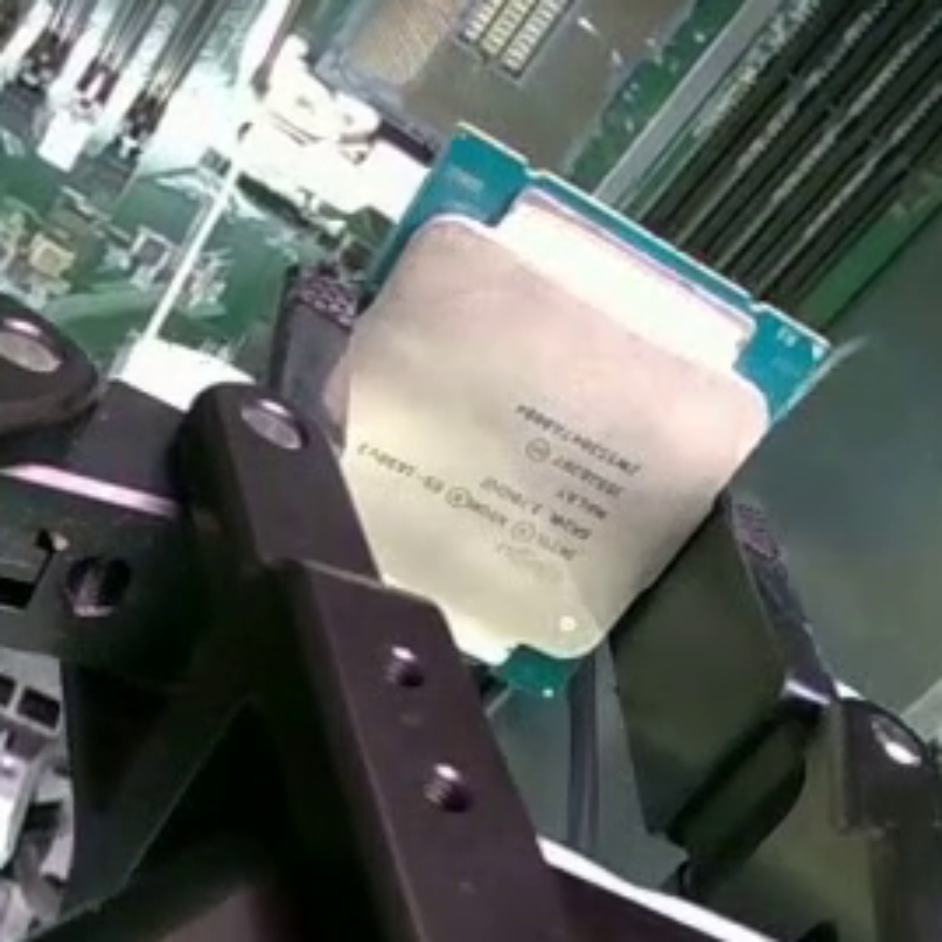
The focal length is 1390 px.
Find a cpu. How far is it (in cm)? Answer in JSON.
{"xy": [548, 400], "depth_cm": 14.4}
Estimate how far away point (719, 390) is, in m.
0.144
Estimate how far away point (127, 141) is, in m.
0.265
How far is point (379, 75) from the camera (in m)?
0.255
